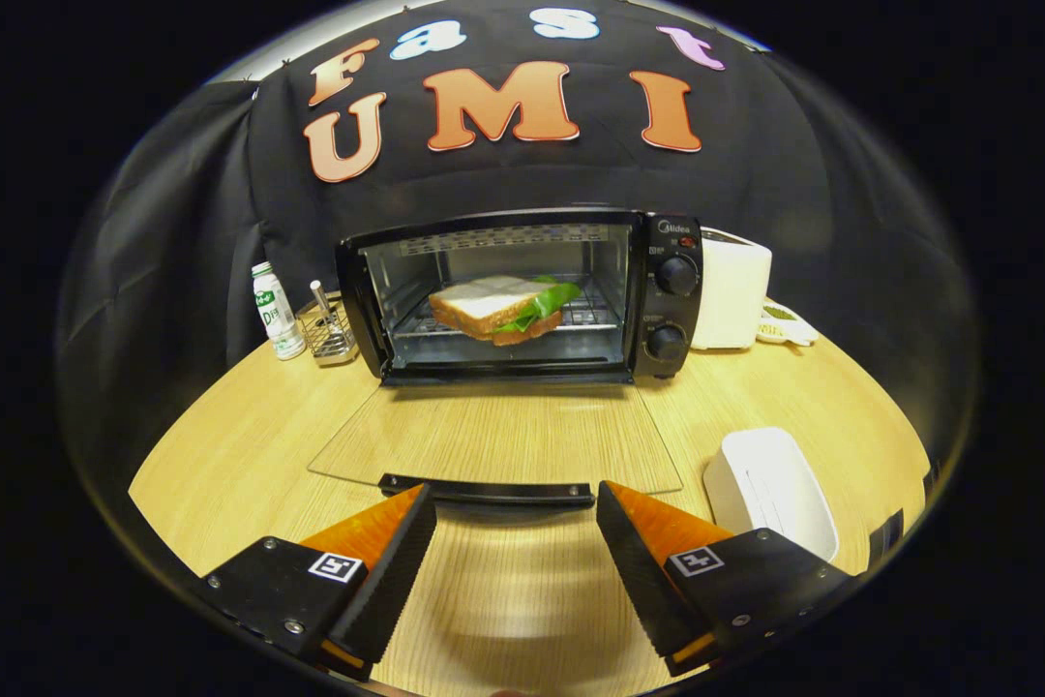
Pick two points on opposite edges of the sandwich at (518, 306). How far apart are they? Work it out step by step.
Physical size: about 13.8 cm
Edge pixels: (443, 323), (581, 292)
Size in pixels = sqrt((581 - 443)^2 + (323 - 292)^2) = 141 px
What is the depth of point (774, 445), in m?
0.155
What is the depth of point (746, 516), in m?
0.123
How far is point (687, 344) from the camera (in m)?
0.275
